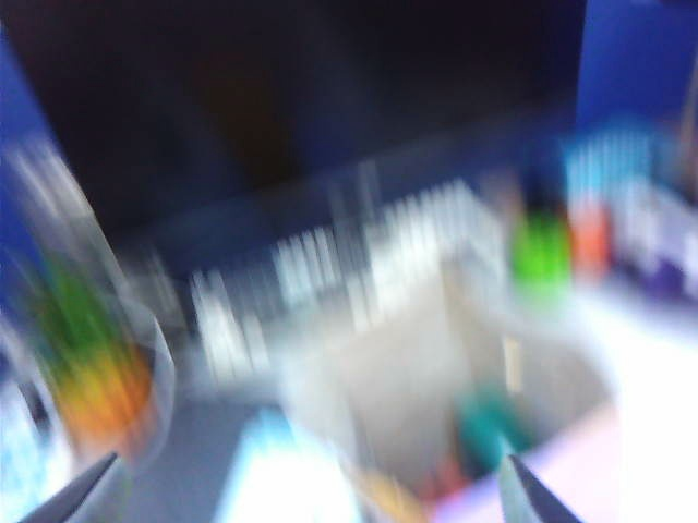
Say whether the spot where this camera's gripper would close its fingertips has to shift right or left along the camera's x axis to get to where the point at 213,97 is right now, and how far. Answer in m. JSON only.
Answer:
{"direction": "left", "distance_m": 0.137}

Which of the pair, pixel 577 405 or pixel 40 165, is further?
pixel 40 165

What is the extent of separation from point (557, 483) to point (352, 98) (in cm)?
44.4

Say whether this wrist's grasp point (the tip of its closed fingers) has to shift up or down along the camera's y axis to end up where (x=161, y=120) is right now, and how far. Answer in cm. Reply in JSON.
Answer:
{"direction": "up", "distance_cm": 18.0}

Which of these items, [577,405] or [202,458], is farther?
[202,458]

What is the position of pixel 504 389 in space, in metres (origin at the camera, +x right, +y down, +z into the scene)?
(0.104, 0.090, 0.353)

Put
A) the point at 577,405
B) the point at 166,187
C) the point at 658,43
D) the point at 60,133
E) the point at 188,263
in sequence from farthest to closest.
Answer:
the point at 658,43 → the point at 188,263 → the point at 166,187 → the point at 60,133 → the point at 577,405

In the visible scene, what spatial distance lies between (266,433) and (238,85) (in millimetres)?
370

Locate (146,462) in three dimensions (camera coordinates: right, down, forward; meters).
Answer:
(-0.227, 0.215, 0.534)

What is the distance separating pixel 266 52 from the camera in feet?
1.63

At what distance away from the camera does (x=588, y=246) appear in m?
0.67

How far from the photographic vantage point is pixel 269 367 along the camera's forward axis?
64.2 cm

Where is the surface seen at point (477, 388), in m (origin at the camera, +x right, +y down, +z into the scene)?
(0.094, 0.100, 0.393)

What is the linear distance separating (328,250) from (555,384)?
20.22 inches

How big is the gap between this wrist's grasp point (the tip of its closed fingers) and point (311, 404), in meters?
0.20

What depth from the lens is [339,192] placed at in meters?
0.61

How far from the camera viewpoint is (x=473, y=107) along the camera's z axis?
615 millimetres

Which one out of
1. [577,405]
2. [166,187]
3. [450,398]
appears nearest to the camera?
[577,405]

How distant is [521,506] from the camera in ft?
0.27

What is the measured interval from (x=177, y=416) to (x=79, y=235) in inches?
9.54

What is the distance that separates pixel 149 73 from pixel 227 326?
0.33 meters

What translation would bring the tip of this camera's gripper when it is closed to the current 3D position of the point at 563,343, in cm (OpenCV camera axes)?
(11.6, 0.4, 16.3)

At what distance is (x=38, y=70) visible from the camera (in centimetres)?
43.8

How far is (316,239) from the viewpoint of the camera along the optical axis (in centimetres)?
78.4

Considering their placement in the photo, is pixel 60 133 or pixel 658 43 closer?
pixel 60 133

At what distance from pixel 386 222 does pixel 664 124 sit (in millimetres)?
569

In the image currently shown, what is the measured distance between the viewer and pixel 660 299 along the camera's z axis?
606mm
